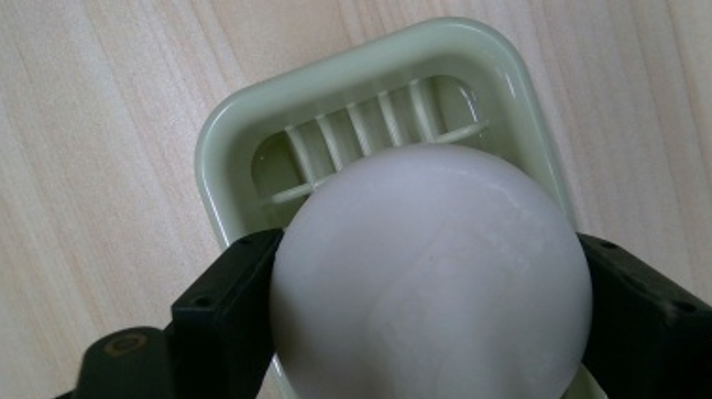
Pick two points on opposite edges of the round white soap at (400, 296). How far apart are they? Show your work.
Physical span ≈ 5.9 cm
Opposite edges: (272, 296), (589, 296)
Apparent span = 589 - 272 = 317 px
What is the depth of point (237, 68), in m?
0.129
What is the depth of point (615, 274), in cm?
7.6
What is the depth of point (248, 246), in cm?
9.5
